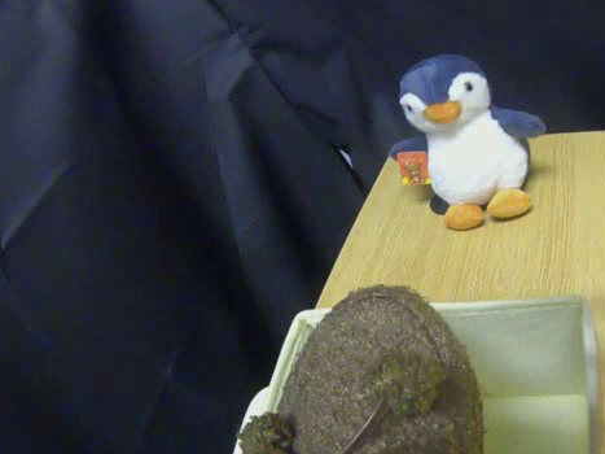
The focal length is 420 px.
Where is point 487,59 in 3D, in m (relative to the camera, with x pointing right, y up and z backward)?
(0.277, 0.338, -0.622)

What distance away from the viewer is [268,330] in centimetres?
96.4

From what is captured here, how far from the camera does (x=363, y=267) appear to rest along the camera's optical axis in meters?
0.558

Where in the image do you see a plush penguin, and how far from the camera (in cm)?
(465, 143), 46.5 cm

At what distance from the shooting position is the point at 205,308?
2.713 ft

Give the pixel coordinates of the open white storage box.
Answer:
(543, 357)

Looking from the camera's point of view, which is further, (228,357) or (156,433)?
(228,357)

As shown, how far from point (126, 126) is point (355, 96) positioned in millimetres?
472

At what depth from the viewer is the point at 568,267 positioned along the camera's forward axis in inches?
15.02

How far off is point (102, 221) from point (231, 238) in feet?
0.999

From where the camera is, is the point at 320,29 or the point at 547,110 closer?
the point at 547,110

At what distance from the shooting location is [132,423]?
64.3cm

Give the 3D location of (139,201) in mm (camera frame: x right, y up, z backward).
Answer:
(-307, 63, -750)

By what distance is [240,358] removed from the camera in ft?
2.810

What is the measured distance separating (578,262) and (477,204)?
15.7cm

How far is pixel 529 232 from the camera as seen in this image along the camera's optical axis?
44.5 cm

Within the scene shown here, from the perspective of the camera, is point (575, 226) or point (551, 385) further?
point (575, 226)

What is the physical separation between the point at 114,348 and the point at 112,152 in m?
0.375

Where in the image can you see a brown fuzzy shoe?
[368, 422]

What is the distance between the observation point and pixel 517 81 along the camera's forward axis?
618 mm
